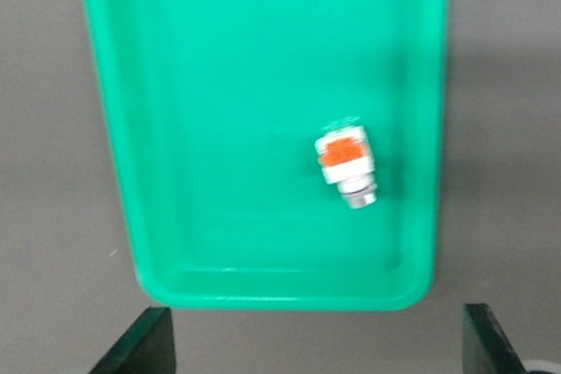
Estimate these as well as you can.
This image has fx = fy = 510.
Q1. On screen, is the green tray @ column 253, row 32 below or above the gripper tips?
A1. above

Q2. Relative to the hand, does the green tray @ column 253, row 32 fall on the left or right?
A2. left

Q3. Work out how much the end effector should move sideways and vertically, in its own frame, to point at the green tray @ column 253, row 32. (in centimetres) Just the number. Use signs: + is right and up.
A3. -6.9, 13.3

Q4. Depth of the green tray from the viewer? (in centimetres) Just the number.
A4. 40.4

